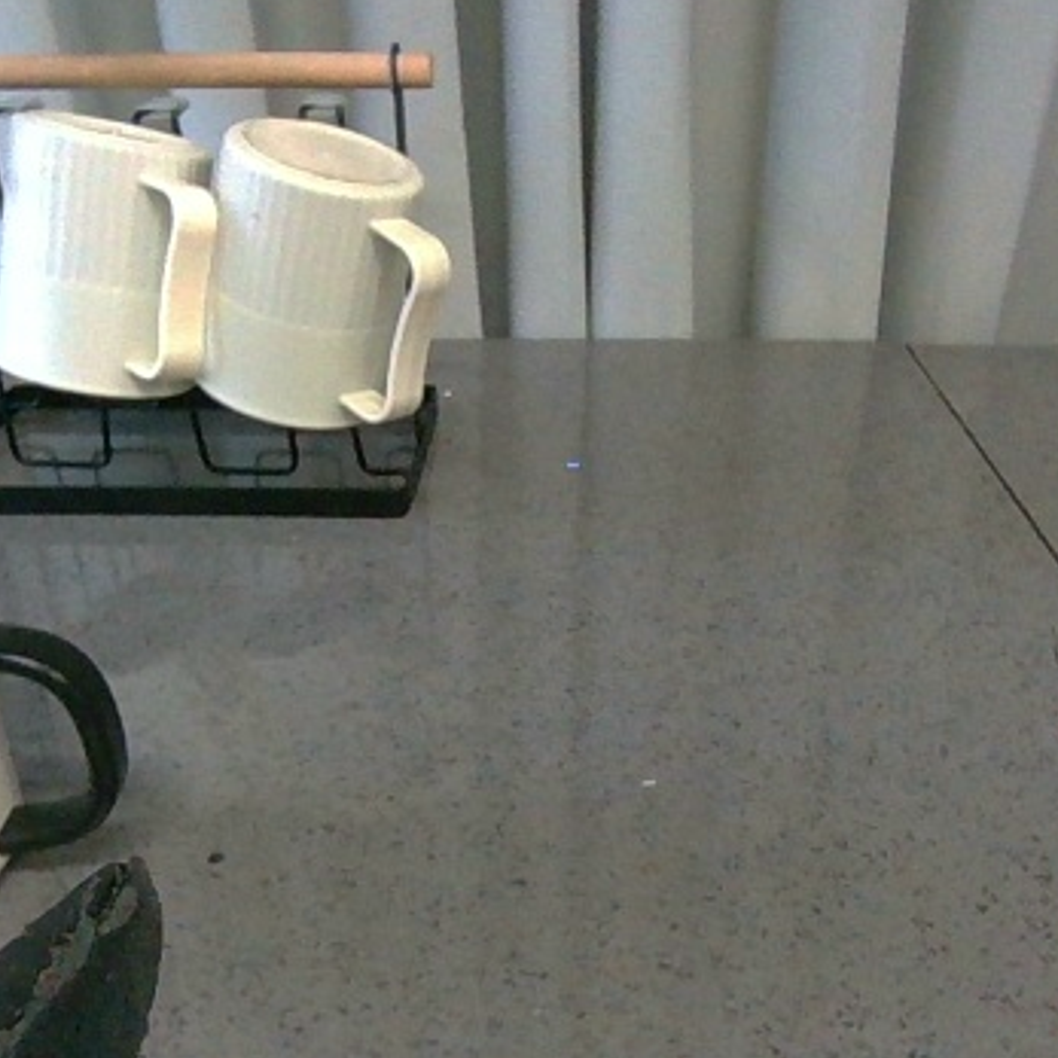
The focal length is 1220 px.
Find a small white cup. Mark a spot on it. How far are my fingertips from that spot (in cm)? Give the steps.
Where the fingertips would meet: at (608, 885), depth ≈ 10.0 cm
Small white cup: at (108, 208), depth ≈ 41.9 cm
Forward = object depth − fingertip depth = 41.9 − 10.0 = 31.9 cm
Right of the fingertips ≈ -14.8 cm
Down from the fingertips ≈ -16.2 cm
Straight-line distance = √(forward² + right² + down²) = √(31.9² + (-14.8)² + (-16.2)²) = 38.7 cm
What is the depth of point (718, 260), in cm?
68.7
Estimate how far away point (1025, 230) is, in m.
0.67
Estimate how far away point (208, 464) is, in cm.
52.2
